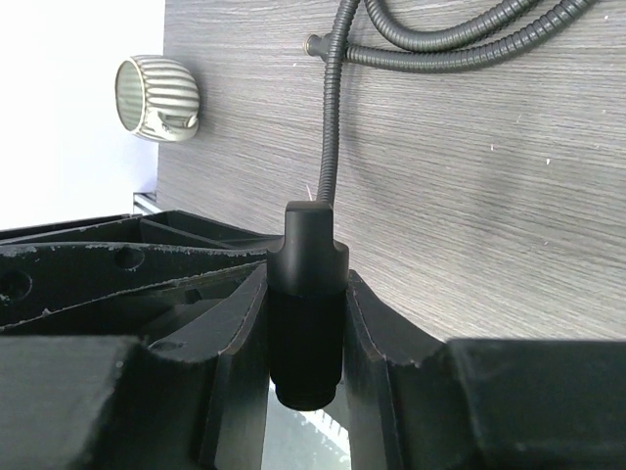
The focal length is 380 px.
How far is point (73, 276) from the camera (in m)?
0.114
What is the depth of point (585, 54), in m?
0.210
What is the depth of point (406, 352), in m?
0.072
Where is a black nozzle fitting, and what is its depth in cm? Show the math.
Position in the image: (307, 263)
Edge pixels: (307, 201), (307, 410)
Apparent size = 410 - 201 = 209 px
Actual size ≈ 6.5 cm
Depth = focal length × actual size / apparent size = 380 × 6.5 / 209 = 11.8 cm
